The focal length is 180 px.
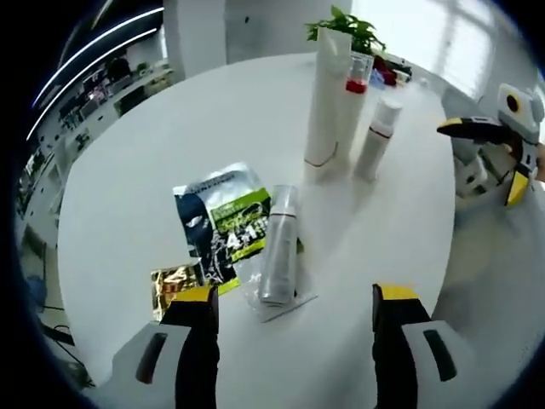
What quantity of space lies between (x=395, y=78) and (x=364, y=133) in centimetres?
70.2

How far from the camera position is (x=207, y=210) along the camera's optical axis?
205 millimetres

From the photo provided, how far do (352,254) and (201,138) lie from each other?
0.322 m

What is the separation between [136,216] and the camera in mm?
198

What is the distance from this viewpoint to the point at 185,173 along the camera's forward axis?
9.63 inches

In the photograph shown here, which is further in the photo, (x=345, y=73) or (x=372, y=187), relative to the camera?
(x=372, y=187)

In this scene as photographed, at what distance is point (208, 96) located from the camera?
0.432 m

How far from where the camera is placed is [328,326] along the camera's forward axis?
143 millimetres

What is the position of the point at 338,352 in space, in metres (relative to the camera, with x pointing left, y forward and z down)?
(-0.046, 0.127, 0.135)

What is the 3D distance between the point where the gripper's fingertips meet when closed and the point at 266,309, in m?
0.055

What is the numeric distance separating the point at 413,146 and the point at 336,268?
13.13 inches

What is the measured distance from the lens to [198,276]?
164 millimetres

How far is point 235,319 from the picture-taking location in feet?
0.471

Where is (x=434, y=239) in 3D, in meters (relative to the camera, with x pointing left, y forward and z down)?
(-0.206, 0.193, 0.042)

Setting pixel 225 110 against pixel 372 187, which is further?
pixel 225 110

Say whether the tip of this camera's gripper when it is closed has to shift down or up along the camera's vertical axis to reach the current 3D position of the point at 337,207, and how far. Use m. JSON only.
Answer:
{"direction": "up", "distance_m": 0.054}

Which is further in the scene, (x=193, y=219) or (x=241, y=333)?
(x=193, y=219)

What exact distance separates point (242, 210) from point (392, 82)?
37.55 inches

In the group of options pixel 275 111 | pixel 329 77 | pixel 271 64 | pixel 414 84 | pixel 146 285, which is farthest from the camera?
pixel 414 84

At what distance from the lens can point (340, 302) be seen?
0.156 metres

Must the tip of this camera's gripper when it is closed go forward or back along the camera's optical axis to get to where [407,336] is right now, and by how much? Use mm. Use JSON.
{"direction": "back", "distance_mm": 75}

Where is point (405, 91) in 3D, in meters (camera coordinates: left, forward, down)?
(-0.598, 0.634, -0.610)

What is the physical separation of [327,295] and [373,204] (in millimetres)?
134

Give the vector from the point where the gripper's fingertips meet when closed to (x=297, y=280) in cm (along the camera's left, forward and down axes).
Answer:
(-1.0, 4.4, 1.9)

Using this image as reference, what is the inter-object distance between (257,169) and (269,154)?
0.118ft

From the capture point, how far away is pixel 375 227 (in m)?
0.203

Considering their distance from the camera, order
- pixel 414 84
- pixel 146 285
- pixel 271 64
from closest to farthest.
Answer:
pixel 146 285 → pixel 271 64 → pixel 414 84
